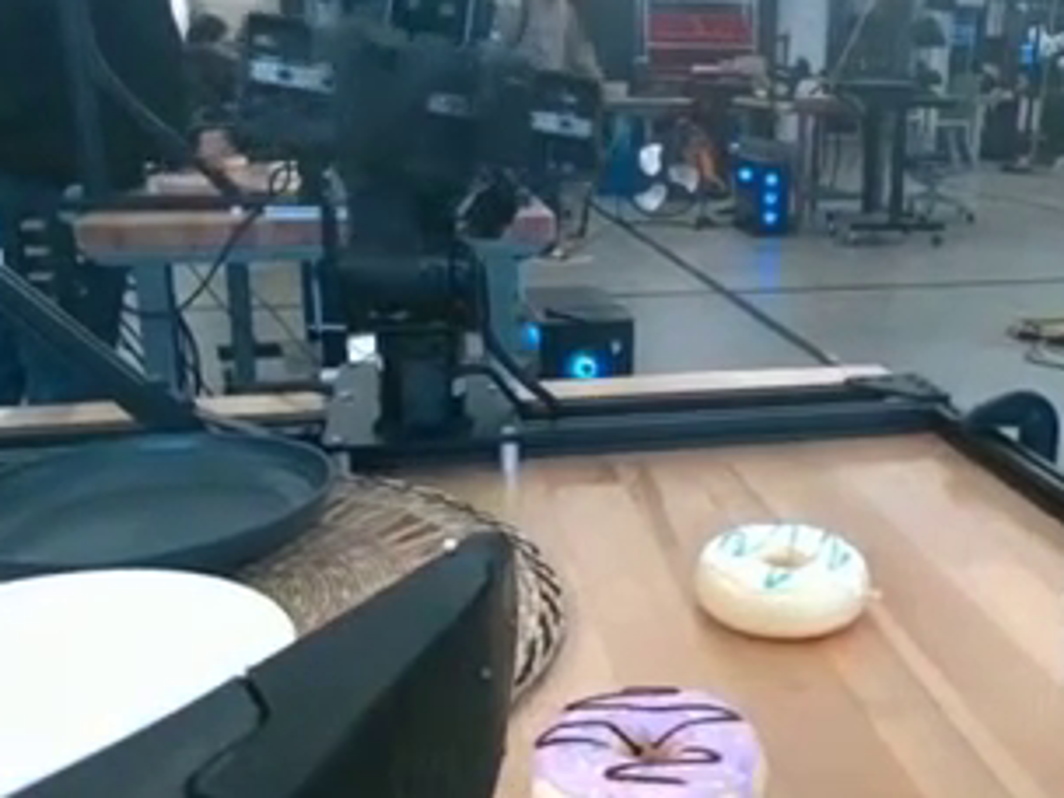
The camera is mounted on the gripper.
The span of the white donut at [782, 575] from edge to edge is 8 centimeters.
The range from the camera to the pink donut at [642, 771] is 38 centimeters.
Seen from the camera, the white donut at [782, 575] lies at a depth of 54 centimeters.
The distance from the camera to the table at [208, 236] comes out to 201 centimeters.
